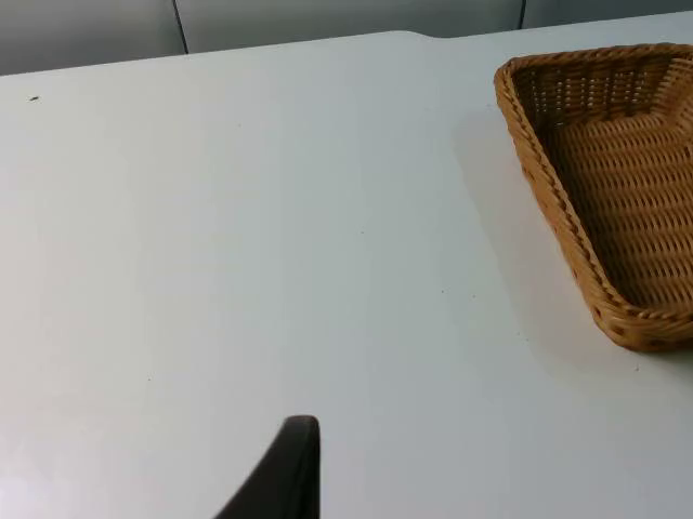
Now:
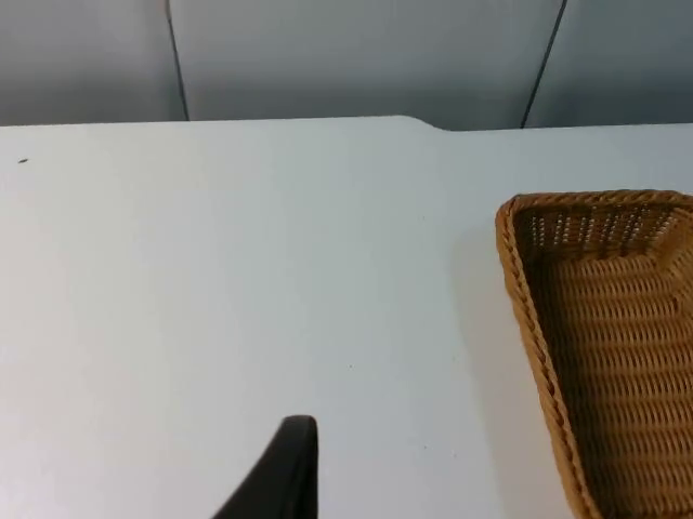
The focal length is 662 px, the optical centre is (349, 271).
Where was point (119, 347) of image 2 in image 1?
[131, 232]
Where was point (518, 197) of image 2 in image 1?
[513, 60]
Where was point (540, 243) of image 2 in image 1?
[543, 109]
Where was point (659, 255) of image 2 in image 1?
[666, 112]
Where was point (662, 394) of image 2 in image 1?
[682, 226]
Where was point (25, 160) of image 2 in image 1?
[35, 95]
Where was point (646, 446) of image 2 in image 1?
[672, 269]
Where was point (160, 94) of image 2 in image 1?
[162, 37]
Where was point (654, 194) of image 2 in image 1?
[650, 46]
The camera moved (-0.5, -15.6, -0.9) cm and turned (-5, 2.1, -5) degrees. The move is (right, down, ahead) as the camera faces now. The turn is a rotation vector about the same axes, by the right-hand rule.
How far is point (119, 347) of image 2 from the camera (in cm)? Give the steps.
Match in image 1: (131, 232)
Lens distortion: small
With the camera's turn undone = (131, 232) rotated by (5, -2.1, 5) degrees = (108, 152)
Shift in y = 152 − 347 = -195 px
Pixels from centre = 152 − 271 = -119 px
Depth = (focal length × move down − pixels from centre × move ahead) ÷ shift = (662 × (-15.6) − (-119) × (-0.9)) ÷ (-195) = (-10327.2 − 107.1) ÷ (-195) = -10434.3 ÷ (-195) = 53.5 cm
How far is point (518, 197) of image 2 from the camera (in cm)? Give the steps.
Match in image 1: (513, 60)
Lens distortion: small
With the camera's turn undone = (513, 60) rotated by (5, -2.1, 5) degrees = (513, 11)
Shift in y = 11 − 197 = -186 px
Pixels from centre = 11 − 271 = -260 px
Depth = (focal length × move down − pixels from centre × move ahead) ÷ shift = (662 × (-15.6) − (-260) × (-0.9)) ÷ (-186) = (-10327.2 − 234) ÷ (-186) = -10561.2 ÷ (-186) = 56.8 cm
